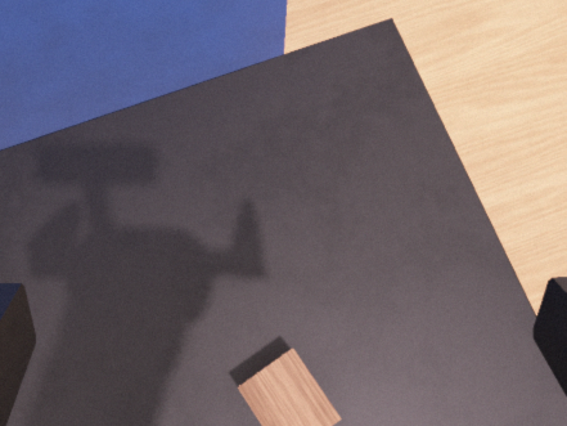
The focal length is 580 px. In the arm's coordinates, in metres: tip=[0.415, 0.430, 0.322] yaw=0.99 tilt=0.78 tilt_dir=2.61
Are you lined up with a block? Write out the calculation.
Block: at (288, 399)
Where the gripper would land, going straight down: (271, 342)
Error right in the image ≈ 0.010 m
Error up in the image ≈ -0.037 m
Image right, in the arm's axes = (cos(yaw), sin(yaw)) = (cos(0.99), sin(0.99)) = (0.549, 0.836)
Image up, in the arm's axes = (-sin(yaw), cos(yaw)) = (-0.836, 0.549)
Move = error right × image right + error up × image up = 0.010 × (0.549, 0.836) + (-0.037) × (-0.836, 0.549) = (0.036, -0.012) m
Target = tip + move = (0.415, 0.430) + (0.036, -0.012) = (0.451, 0.418) m
Length of the move = √(0.036² + (-0.012)²) = 0.038 m
Lined up (within 0.02 m)? 0.038 ≥ 0.02, so no
